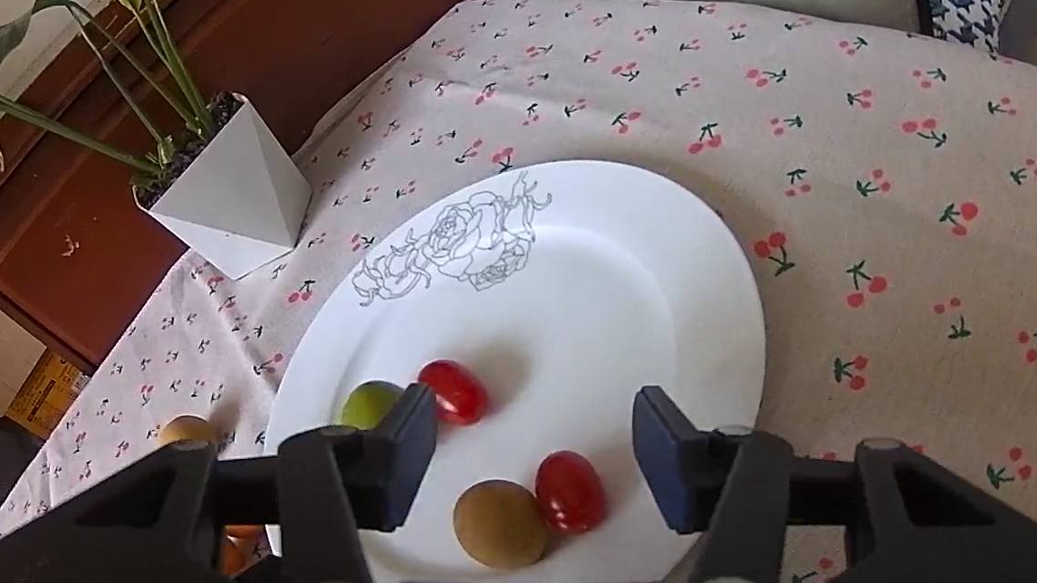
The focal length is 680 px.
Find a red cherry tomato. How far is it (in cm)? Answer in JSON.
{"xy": [571, 489], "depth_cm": 17.9}
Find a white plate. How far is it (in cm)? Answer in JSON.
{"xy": [580, 284], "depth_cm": 24.9}
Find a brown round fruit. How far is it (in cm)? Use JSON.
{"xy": [500, 526], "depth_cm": 17.6}
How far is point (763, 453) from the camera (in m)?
0.086
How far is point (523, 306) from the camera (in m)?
0.257
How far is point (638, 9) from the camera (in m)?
0.356
